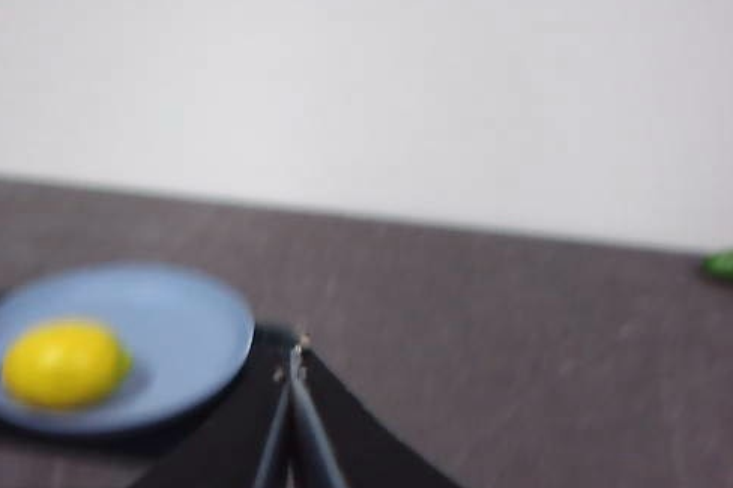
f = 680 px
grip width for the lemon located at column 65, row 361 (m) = 0.078
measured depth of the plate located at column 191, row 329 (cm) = 52.8
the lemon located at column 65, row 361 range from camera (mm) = 416
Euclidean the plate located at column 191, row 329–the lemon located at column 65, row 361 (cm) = 12.7
